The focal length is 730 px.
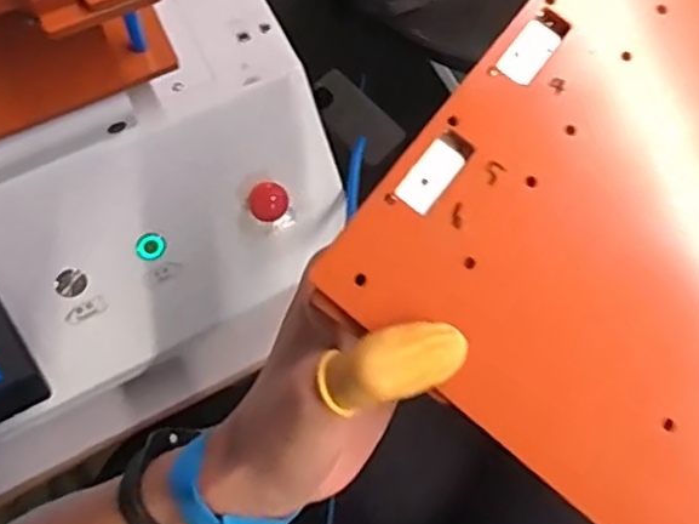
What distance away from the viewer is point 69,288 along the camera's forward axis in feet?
1.70

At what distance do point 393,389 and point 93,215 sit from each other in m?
0.33

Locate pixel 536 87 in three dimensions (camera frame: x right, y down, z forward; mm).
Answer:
(67, -64, 259)

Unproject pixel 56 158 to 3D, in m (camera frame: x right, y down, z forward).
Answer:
(-0.197, -0.071, 0.473)

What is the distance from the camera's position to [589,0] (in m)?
0.26

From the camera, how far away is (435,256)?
0.834 ft

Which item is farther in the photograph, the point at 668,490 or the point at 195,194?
the point at 195,194

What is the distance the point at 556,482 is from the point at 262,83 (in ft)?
1.14

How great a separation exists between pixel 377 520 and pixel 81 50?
40.5 cm

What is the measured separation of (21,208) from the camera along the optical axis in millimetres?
479

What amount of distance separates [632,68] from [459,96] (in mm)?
64

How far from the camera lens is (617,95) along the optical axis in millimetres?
260

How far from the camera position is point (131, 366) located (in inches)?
22.42

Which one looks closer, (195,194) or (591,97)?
(591,97)

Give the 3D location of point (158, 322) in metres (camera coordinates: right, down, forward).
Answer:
(-0.145, 0.040, 0.559)

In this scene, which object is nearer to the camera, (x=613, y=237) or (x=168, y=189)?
(x=613, y=237)

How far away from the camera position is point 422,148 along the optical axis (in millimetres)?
256

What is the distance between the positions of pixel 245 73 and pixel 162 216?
119 millimetres

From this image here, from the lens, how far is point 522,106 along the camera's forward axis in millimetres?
258

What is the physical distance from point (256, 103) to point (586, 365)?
33.0 cm

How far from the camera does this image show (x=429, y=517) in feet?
1.94
